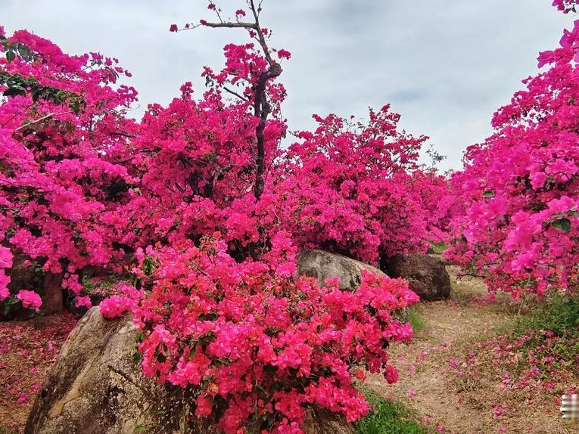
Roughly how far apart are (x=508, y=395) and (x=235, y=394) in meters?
3.62

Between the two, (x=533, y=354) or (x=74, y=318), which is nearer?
(x=533, y=354)

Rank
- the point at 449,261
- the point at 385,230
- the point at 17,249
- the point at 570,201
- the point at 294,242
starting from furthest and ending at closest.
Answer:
1. the point at 449,261
2. the point at 385,230
3. the point at 294,242
4. the point at 17,249
5. the point at 570,201

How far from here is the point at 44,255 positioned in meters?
6.10

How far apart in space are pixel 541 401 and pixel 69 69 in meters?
10.2

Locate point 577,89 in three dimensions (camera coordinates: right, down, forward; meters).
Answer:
(3.46, -1.53, 4.94)

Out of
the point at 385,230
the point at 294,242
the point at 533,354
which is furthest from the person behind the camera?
the point at 385,230

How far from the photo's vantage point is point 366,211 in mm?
9992

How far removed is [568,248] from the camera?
3.94 metres

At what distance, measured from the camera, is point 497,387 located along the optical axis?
17.0 feet

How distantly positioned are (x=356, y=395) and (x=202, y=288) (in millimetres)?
1525

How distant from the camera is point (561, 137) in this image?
4358mm

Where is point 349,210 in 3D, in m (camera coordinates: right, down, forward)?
(1.32, -0.14, 9.13)

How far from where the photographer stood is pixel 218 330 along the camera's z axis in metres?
2.90

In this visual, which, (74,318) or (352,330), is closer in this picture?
(352,330)

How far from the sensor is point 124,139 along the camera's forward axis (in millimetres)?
9612

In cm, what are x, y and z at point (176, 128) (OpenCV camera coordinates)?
(-212, -167, 782)

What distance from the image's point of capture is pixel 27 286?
762cm

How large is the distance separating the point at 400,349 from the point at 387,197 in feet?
14.1

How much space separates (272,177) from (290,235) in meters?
4.00

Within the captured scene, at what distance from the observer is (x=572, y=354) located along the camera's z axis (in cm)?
525

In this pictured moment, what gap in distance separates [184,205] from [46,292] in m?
2.99

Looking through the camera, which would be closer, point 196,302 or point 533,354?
point 196,302
